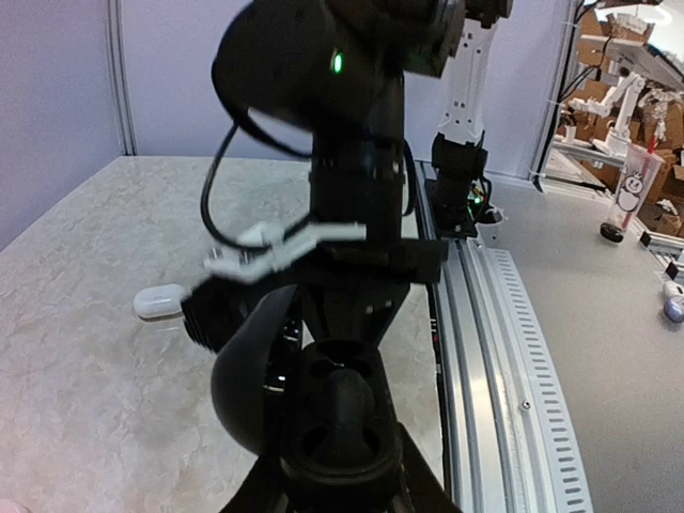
Let me know the depth of the point at (431, 33). In inches, please. Number only. -> 6.9
Where along the depth axis is the point at (558, 245), counting from the camera? In inches, please. Number only. -> 21.8
How far away from the viewer does the point at (593, 119) sit? In inches, please. Number only. -> 40.1
What's the extra depth of the point at (652, 212) beyond the point at (317, 59)? In inches, please. Number only. -> 102.5
Going by depth from the camera, is the point at (419, 198) the nearer one relative to the point at (106, 264)? -> No
I'd like to know the distance between the point at (652, 212) and the point at (419, 198). In inches, please. Number only. -> 144.7
